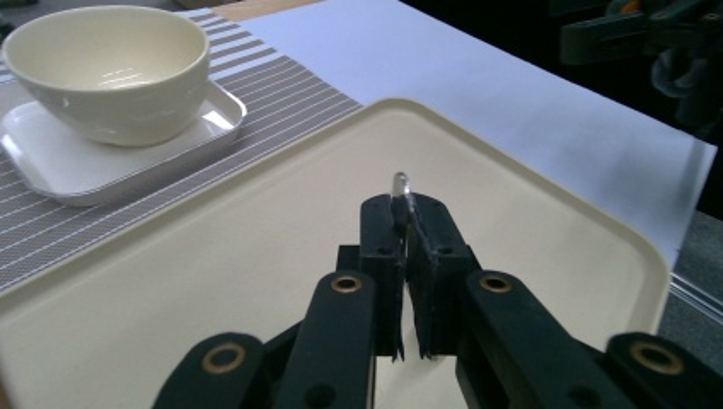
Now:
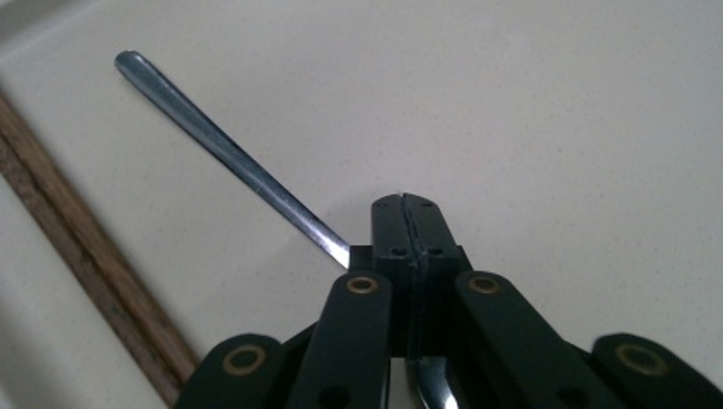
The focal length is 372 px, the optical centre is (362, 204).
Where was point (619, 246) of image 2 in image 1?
out of view
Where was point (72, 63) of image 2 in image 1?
[58, 327]
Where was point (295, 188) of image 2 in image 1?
out of view
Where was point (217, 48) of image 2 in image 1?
[172, 318]
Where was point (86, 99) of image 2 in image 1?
[61, 360]
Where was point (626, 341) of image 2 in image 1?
on the gripper
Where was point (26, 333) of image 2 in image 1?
out of view
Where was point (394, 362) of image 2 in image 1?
on the gripper
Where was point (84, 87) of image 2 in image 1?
[62, 349]
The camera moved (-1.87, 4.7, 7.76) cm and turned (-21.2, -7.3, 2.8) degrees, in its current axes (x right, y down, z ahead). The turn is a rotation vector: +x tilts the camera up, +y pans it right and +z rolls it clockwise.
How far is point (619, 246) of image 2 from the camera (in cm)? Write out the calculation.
In image 1: out of view, so can't triangulate
Estimated depth ≈ 11.6 cm
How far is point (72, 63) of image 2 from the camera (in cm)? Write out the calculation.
In image 1: (58, 327)
Lens distortion: small
Corrected for the turn = (58, 327) rotated by (21.2, 7.3, -2.8) degrees = (145, 192)
Shift in y = 192 - 63 = 129 px
Pixels from centre = 192 - 204 = -12 px
Depth = (focal length * move down - pixels from centre * move ahead) / shift = (372 * 4.7 - (-12) * 7.76) / 129 = (1748.4 - (-93.12)) / 129 = 1841.52 / 129 = 14.3 cm
